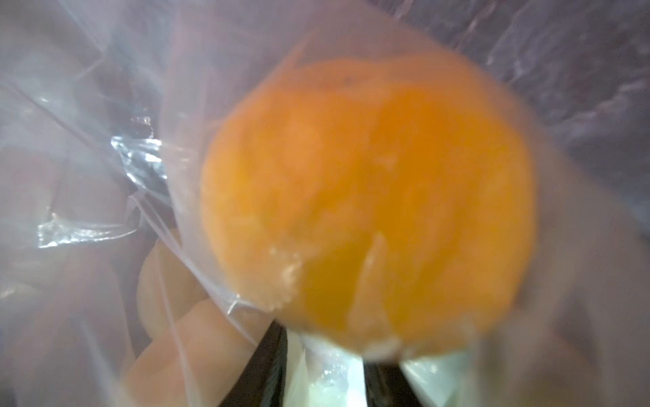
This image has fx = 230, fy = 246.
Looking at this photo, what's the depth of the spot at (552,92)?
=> 6.6 cm
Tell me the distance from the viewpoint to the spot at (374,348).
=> 7.5 cm
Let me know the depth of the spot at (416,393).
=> 6.1 cm
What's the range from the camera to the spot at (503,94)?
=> 7.0 cm
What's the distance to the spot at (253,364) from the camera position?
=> 7.0 cm
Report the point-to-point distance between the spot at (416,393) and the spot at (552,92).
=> 8.8 cm
